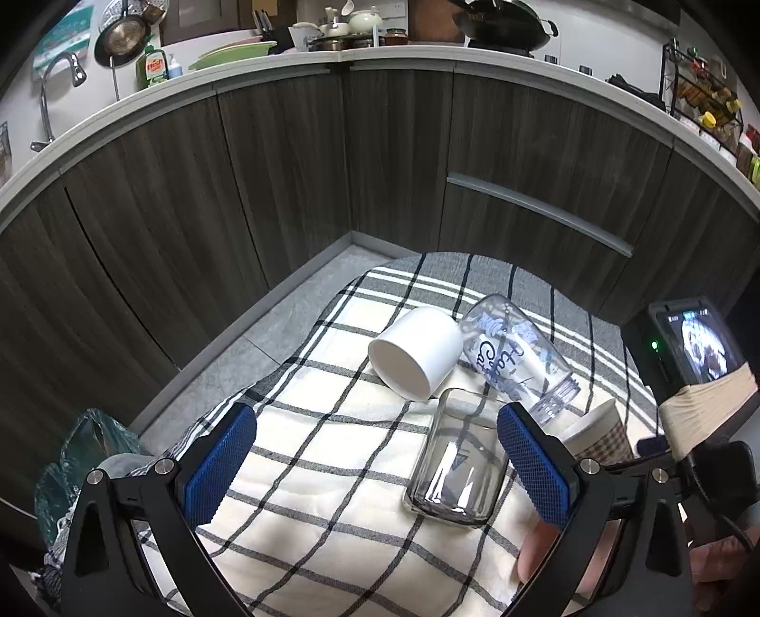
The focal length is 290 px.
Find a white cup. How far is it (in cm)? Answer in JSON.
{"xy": [418, 350], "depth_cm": 22.0}
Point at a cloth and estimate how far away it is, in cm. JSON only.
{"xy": [312, 530], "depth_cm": 18.3}
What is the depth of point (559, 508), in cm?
5.5
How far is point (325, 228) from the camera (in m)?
1.03
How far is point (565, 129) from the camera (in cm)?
47.8
